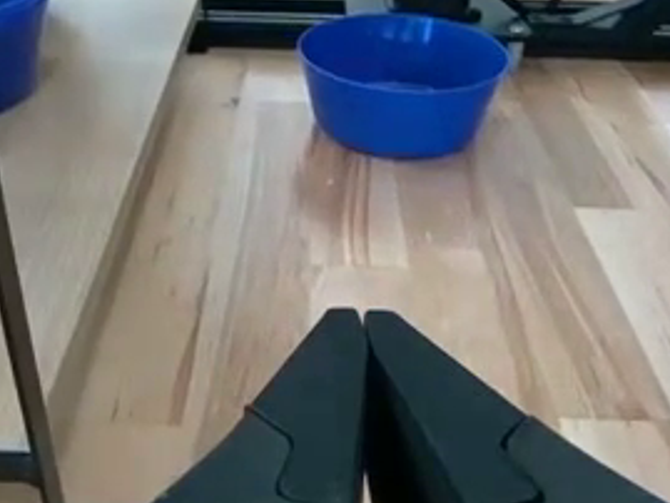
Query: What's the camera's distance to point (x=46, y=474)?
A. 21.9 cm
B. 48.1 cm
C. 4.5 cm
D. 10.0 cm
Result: A. 21.9 cm
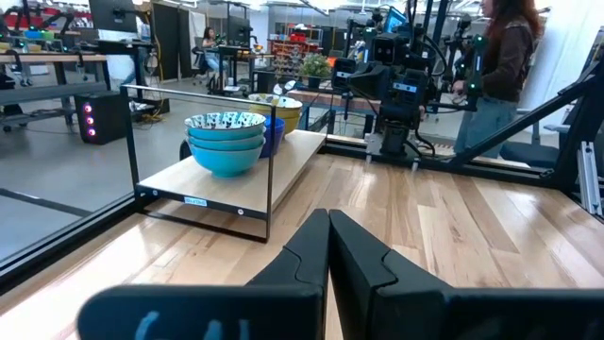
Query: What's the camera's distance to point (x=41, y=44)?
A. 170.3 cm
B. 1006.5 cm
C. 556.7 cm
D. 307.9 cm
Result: D. 307.9 cm
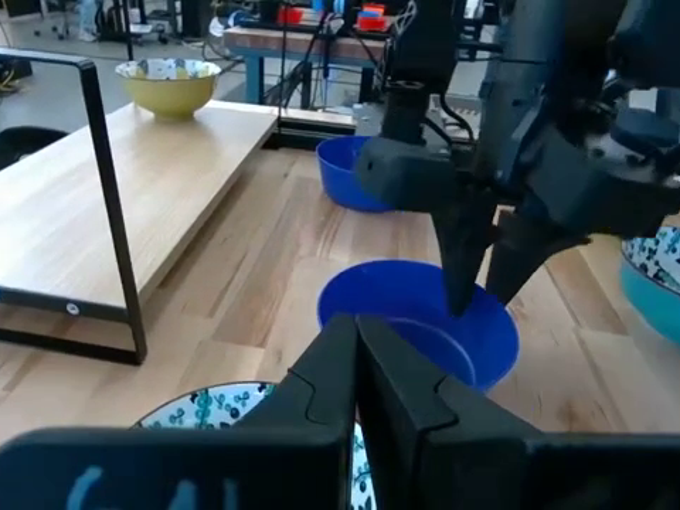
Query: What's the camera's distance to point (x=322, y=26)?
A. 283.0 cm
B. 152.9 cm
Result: B. 152.9 cm
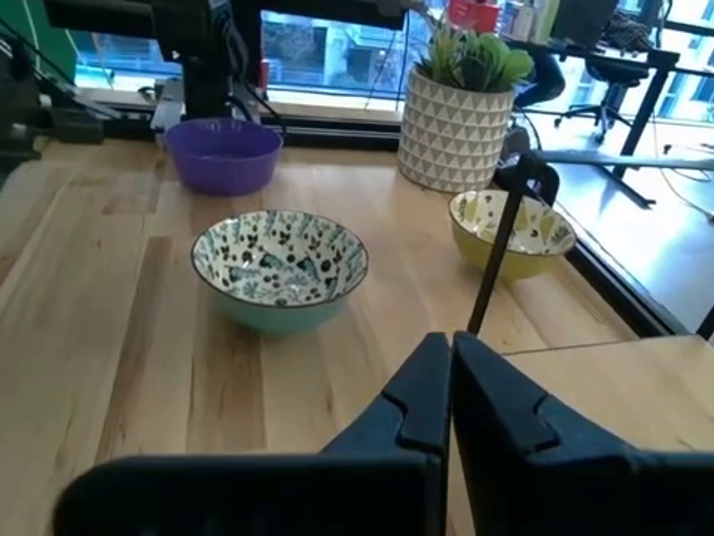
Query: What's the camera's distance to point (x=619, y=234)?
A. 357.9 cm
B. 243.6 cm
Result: B. 243.6 cm
